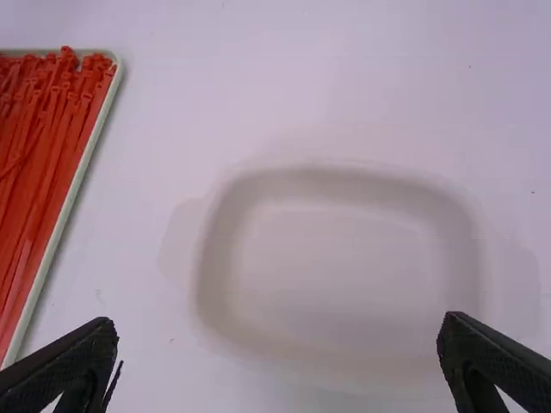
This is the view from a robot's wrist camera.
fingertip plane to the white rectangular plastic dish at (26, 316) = 13 centimetres
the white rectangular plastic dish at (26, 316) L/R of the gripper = left
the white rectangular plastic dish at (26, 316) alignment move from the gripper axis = left 20 centimetres, down 12 centimetres
